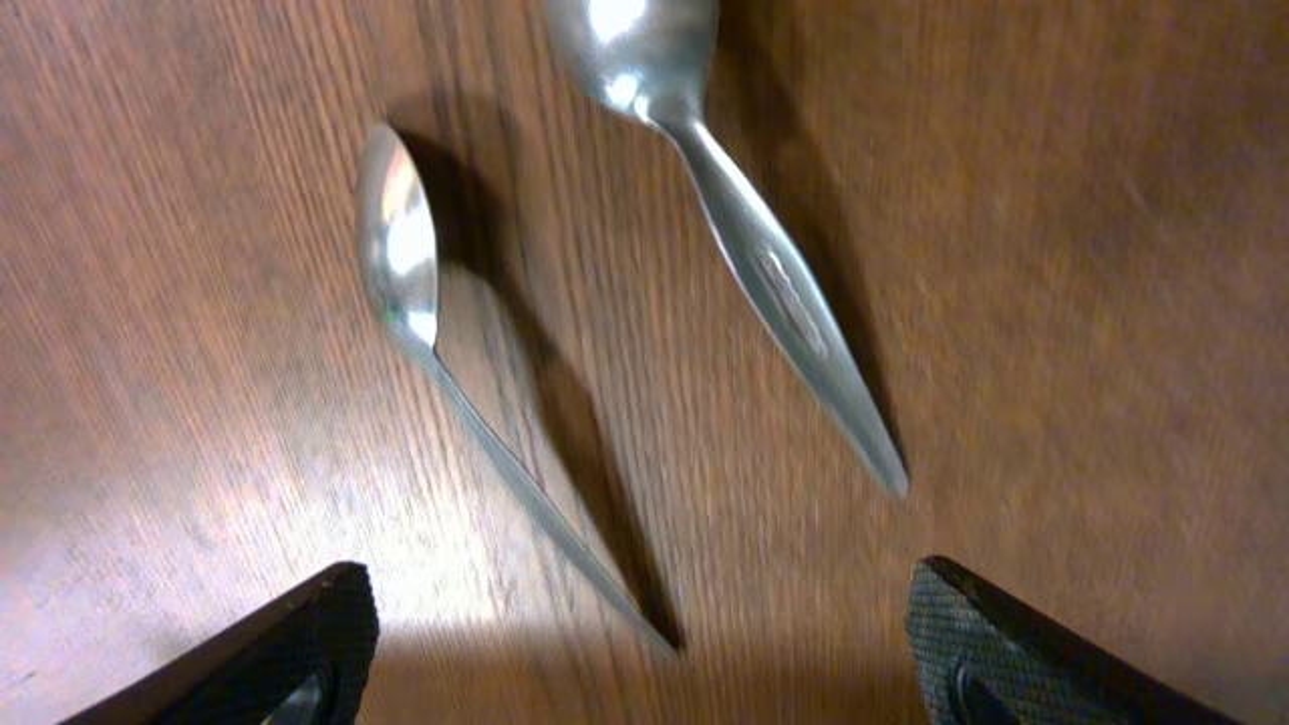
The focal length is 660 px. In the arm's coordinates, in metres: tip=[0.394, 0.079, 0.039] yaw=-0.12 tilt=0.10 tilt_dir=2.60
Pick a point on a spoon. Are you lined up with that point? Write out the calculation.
Spoon: at (633, 43)
Going straight down, the gripper lands at: (665, 429)
Offset right in the image ~ -0.006 m
Offset up in the image ~ 0.074 m
Image right, in the arm's axes = (cos(yaw), sin(yaw)) = (cos(-0.12), sin(-0.12)) = (0.993, -0.120)
Image up, in the arm's axes = (-sin(yaw), cos(yaw)) = (0.120, 0.993)
Move = offset right * image right + offset up * image up = -0.006 * (0.993, -0.120) + 0.074 * (0.120, 0.993) = (0.003, 0.074) m
Target = tip + move = (0.394, 0.079) + (0.003, 0.074) = (0.397, 0.153) m
Distance to move = sqrt(0.003**2 + 0.074**2) = 0.074 m
Lined up (within 0.02 m)? 0.074 >= 0.02, so no
